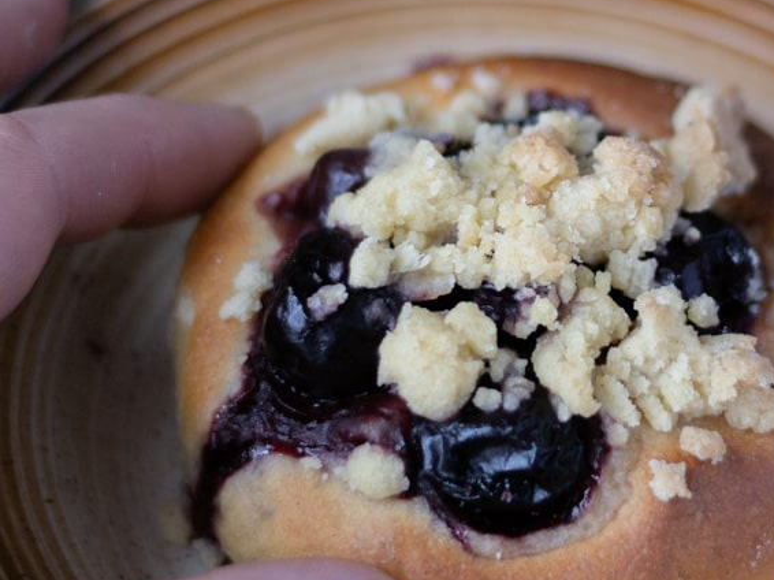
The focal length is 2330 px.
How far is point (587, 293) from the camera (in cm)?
30.6
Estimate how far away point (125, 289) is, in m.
0.347
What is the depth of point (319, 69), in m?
0.376
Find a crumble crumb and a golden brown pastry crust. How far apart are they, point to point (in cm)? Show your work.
Crumble crumb: pixel (436, 356), depth ≈ 29.5 cm
Golden brown pastry crust: pixel (625, 523), depth ≈ 30.2 cm
Difference across the image ≈ 3.3 cm
Depth difference = 30.2 − 29.5 = 0.7 cm
Total distance = √(difference across the image² + depth difference²) = √(3.3² + 0.7²) = 3.4 cm
